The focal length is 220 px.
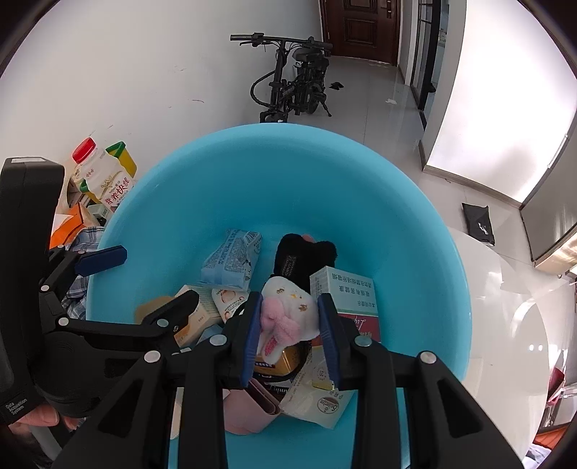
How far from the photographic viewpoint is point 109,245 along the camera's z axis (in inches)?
6.34

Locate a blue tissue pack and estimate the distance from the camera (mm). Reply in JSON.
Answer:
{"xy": [233, 260], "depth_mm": 191}

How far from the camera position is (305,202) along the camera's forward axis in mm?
183

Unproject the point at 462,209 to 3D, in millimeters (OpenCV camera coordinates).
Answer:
(1117, -208, 1075)

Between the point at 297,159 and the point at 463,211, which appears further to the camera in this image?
the point at 463,211

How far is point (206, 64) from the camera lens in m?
0.818

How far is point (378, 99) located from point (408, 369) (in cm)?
248.6

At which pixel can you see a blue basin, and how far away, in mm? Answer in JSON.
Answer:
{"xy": [252, 188], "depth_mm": 190}

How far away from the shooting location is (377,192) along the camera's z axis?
129 millimetres

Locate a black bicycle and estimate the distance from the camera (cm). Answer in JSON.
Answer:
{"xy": [292, 83], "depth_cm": 108.5}

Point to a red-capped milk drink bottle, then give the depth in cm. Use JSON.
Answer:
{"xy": [105, 180], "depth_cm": 22.8}

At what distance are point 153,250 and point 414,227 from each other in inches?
8.85

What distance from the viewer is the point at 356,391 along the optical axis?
0.152 meters

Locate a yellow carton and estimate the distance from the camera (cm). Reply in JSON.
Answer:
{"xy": [124, 159], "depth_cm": 38.0}

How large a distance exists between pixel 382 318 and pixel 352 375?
0.382ft

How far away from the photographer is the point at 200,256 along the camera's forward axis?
0.771 ft

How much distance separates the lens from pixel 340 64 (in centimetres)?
244.3

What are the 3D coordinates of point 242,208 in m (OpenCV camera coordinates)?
(-0.043, -0.033, 0.210)

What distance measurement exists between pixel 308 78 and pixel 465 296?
161.9 centimetres

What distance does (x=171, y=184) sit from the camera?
6.87 inches
